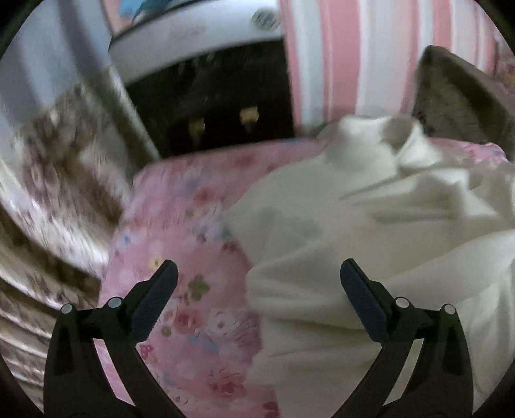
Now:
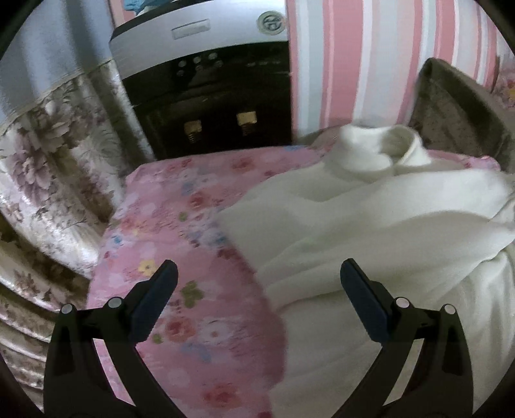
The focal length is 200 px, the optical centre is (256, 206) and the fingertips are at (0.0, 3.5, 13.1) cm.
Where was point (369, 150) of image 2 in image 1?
[369, 141]
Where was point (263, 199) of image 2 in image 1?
[266, 194]
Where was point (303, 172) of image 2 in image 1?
[305, 164]
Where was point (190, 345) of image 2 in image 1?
[197, 337]
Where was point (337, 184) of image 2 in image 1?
[338, 176]
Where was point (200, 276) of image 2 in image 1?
[206, 269]
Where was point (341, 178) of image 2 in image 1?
[343, 170]
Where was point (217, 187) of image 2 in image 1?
[221, 184]
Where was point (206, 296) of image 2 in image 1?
[212, 288]
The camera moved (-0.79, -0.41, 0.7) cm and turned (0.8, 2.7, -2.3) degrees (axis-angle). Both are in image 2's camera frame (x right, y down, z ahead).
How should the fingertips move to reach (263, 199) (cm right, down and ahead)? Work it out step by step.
Match in image 1: (266, 194)
Lens distortion: small
Corrected for the turn = (266, 194) rotated by (-0.8, -2.7, 2.3) degrees = (257, 197)
Shift in x = 257 − 263 = -6 px, too small to triangulate
Depth by eye ≈ 22.1 cm
Right of the camera = (x − centre x) × depth / focal length = (263 − 256) × 22.1 / 200 = 0.8 cm
Down from the camera = (y − centre y) × depth / focal length = (199 − 206) × 22.1 / 200 = -0.8 cm
Offset = (right, down, depth) − fingertips = (0.8, -0.8, 22.1) − (0.0, 3.5, 13.1) = (0.8, -4.3, 9.0) cm
Is that point where the fingertips would close? no
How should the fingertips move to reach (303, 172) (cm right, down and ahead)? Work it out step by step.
Match in image 1: (305, 164)
Lens distortion: small
Corrected for the turn = (305, 164) rotated by (-0.8, -2.7, 2.3) degrees = (297, 169)
Shift in x = 297 − 303 = -6 px, too small to triangulate
Depth by eye ≈ 24.9 cm
Right of the camera ≈ 5.9 cm
Down from the camera ≈ -4.4 cm
Offset = (right, down, depth) − fingertips = (5.9, -4.4, 24.9) − (0.0, 3.5, 13.1) = (5.9, -7.9, 11.8) cm
Is that point where the fingertips would close? no
